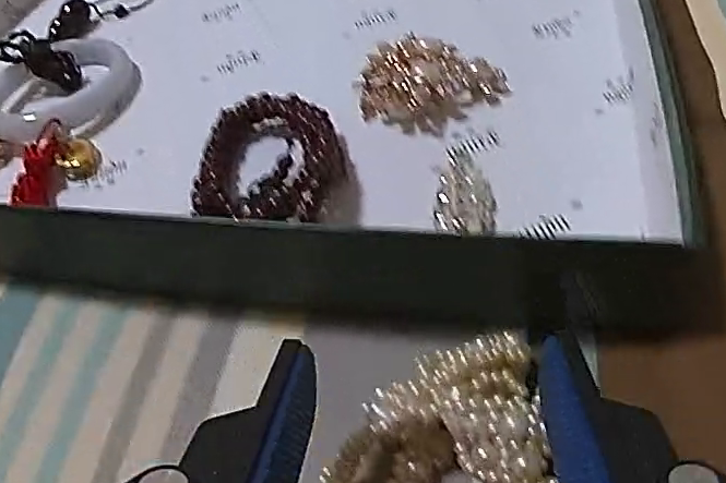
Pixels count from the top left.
> is the gold brooch narrow enough for a gripper opening of 8 centimeters? Answer yes or no.
yes
> On the image's horizontal axis, does the gold brooch fall left or right of the green tray located at [270, 249]?
right
> The gold brooch won't move. To reach it, does the green tray located at [270, 249] go up or down in the image?
up
> Imagine the robot picked up the green tray located at [270, 249] and placed it at the gold brooch. Would it have moved the object closer to the camera or farther from the camera?
farther
